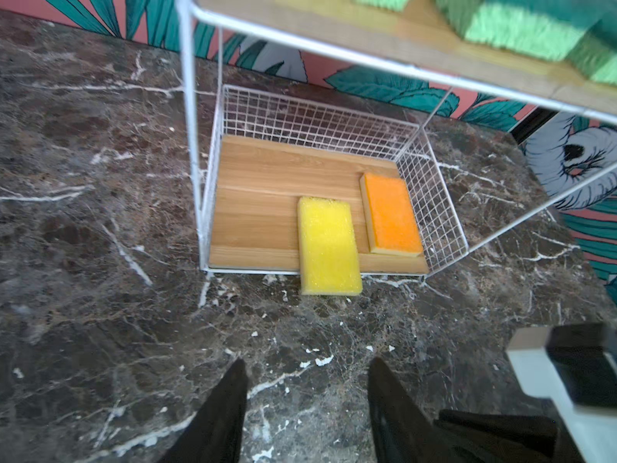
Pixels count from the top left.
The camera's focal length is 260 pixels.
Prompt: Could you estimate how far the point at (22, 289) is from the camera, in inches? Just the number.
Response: 9.3

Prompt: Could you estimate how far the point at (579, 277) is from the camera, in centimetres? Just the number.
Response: 47.7

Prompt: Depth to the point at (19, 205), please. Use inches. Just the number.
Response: 10.4

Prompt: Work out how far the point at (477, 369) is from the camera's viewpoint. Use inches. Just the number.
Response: 13.2

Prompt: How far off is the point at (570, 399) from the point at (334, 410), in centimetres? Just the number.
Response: 18.8

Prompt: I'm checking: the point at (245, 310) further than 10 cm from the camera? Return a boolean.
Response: true

